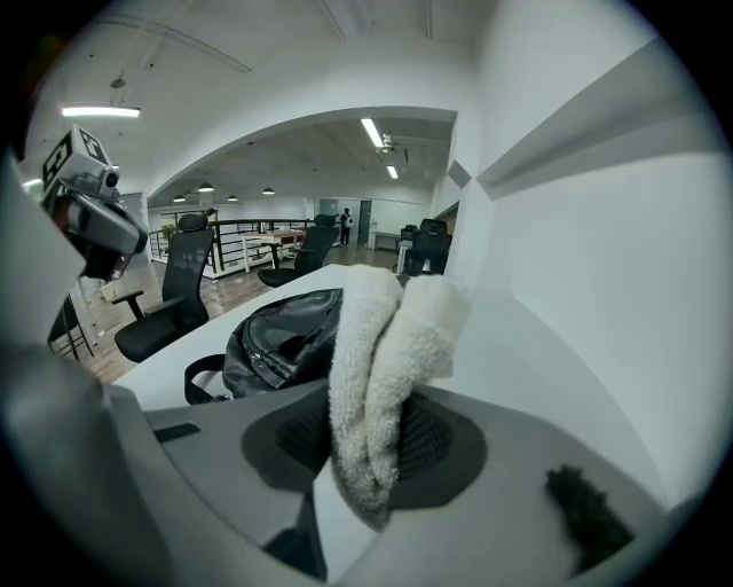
Which one is more in the foreground, pixel <307, 298> or the cloth at <384, 357>?
The cloth at <384, 357>, I think.

Distance of pixel <518, 236> from the lens? No need to be exact.
75 cm, roughly.

I want to know how far pixel <235, 303> is from the camera. No need to be exact.
Estimated at 193 cm.

Tell me how much more distant pixel <252, 284> is than pixel <443, 286>. No need to be exact.
About 246 cm.

